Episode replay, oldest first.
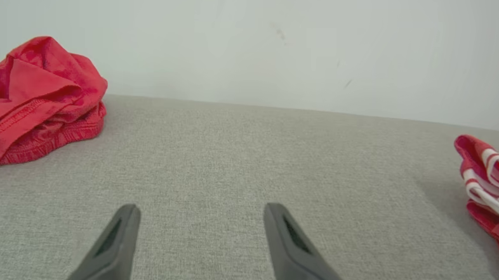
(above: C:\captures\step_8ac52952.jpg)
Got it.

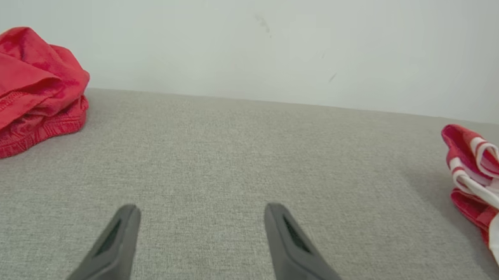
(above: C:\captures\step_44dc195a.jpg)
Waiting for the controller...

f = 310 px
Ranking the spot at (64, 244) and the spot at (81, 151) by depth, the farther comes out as the spot at (81, 151).
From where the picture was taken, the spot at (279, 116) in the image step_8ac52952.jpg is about forty-two centimetres away.
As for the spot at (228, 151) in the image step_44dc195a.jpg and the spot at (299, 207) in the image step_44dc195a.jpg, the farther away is the spot at (228, 151) in the image step_44dc195a.jpg.
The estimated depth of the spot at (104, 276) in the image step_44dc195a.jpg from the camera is seven centimetres.
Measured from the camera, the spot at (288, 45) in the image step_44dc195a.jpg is sixty-three centimetres away.
